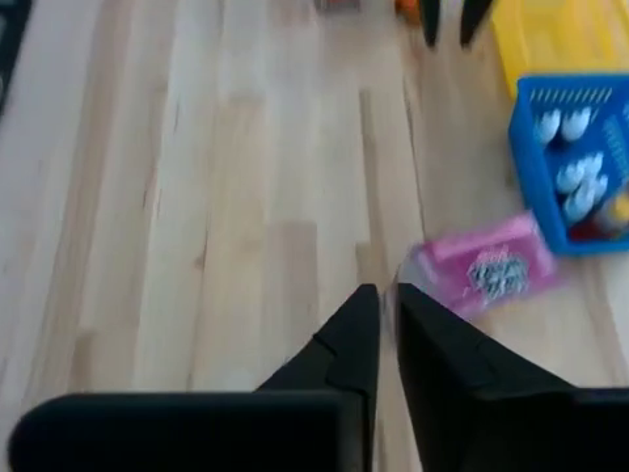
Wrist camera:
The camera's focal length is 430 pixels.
Q1. How long would a straight line from the point at 57,243 to the point at 193,24 be in centimeters? Answer in a sentence.
A1. distance from the point at 57,243 to the point at 193,24 is roughly 24.5cm

Q2. Measure how far the point at 511,451 and the point at 383,219 are from each other. Measure in centimeters. Answer in a sentence.
A2. A string stretched from the point at 511,451 to the point at 383,219 would measure 31.1cm.

Q3. Straight-line distance, the point at 16,272 to the point at 60,199 in centimeters? Answer in a sentence.
A3. The distance of the point at 16,272 from the point at 60,199 is about 6.4cm.

Q4. what is distance of the point at 530,434 to the camera
Measure in centimeters. Tell me briefly.
A4. From the lens, the point at 530,434 is about 4.2cm away.

Q5. Give the depth of the point at 57,243 relative to the camera. Measure in centimeters. Answer in a sentence.
A5. From the look of it, the point at 57,243 is 35.4cm from the camera.

Q6. Which one is farther, camera-wise: the point at 16,272 or the point at 193,24? Answer in a sentence.
A6. Ranking the point at 16,272 and the point at 193,24 by depth, the farther comes out as the point at 193,24.

